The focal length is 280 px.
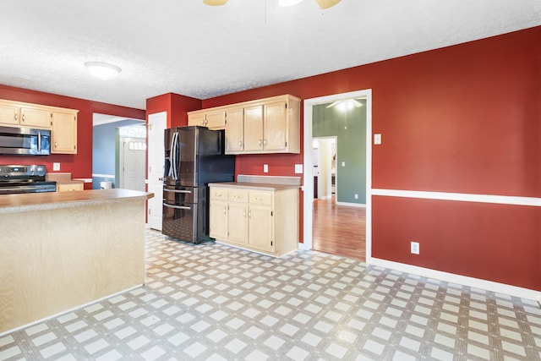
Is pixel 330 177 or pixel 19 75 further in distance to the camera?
pixel 330 177

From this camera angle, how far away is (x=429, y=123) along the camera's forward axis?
2941 mm

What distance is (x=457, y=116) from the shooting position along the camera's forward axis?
9.15ft

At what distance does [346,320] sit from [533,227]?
1.91 meters

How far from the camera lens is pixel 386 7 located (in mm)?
2189

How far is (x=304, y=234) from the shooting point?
3.92 meters

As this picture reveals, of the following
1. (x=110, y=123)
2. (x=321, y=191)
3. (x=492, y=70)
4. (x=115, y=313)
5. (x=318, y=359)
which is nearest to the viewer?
(x=318, y=359)

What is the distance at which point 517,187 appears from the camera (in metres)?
2.53

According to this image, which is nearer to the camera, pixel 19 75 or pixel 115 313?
pixel 115 313

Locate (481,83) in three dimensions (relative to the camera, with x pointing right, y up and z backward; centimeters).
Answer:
(201, 93, -267)

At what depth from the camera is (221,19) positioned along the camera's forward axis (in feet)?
7.84

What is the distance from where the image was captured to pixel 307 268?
319 centimetres

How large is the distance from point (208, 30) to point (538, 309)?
12.1 ft

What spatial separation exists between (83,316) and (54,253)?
0.53 m

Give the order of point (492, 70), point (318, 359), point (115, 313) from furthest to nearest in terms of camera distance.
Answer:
point (492, 70)
point (115, 313)
point (318, 359)

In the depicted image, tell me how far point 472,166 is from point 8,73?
5.71m

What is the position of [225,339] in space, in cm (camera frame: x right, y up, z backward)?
(-30, -105, -185)

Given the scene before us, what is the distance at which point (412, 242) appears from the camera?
3059 mm

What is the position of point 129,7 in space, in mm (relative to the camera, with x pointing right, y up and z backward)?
(-1108, 1364, -2207)

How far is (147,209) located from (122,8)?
3699mm

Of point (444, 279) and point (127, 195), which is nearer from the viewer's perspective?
point (127, 195)

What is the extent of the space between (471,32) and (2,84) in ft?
20.1

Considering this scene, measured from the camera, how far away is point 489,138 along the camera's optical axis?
8.66ft
